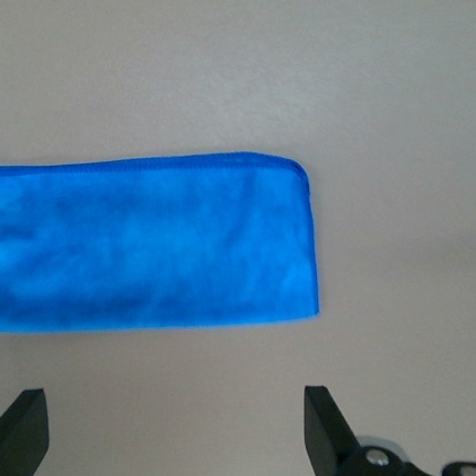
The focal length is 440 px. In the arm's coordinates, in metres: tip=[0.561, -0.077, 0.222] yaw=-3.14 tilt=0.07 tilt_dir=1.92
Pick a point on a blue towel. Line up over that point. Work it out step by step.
Blue towel: pixel (185, 240)
Going straight down, the gripper lands at: (183, 260)
Gap right in the picture ≈ 0.002 m
Gap up in the picture ≈ 0.017 m
Picture right, in the arm's axes = (cos(yaw), sin(yaw)) = (cos(-3.14), sin(-3.14)) = (-1.000, -0.002)
Picture up, in the arm's axes = (-sin(yaw), cos(yaw)) = (0.002, -1.000)
Move = gap right × picture right + gap up × picture up = 0.002 × (-1.000, -0.002) + 0.017 × (0.002, -1.000) = (-0.002, -0.017) m
New position = tip + move = (0.561, -0.077) + (-0.002, -0.017) = (0.559, -0.094) m
Length of the move = √((-0.002)² + (-0.017)²) = 0.017 m
Lined up before the move (within 0.02 m)? 0.017 < 0.02, so yes
